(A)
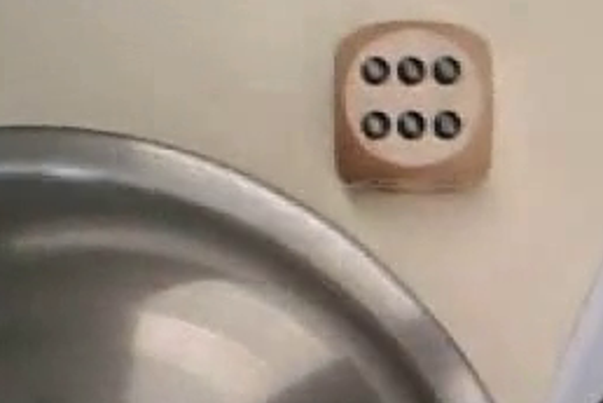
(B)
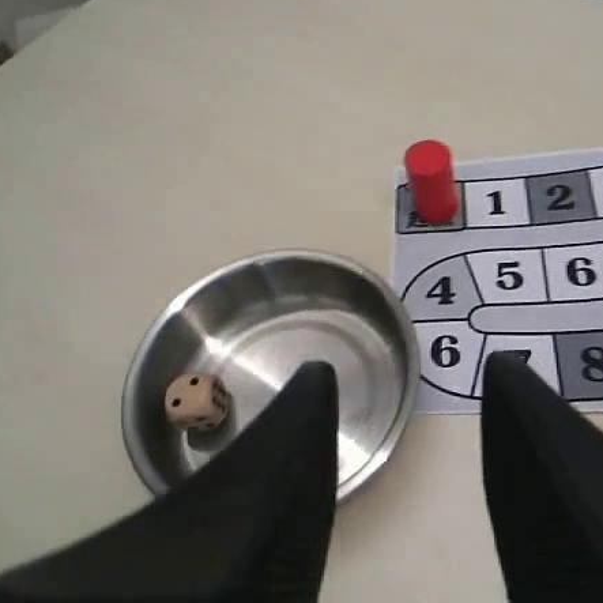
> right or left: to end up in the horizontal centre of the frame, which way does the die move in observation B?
right
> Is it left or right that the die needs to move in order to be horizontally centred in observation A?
left
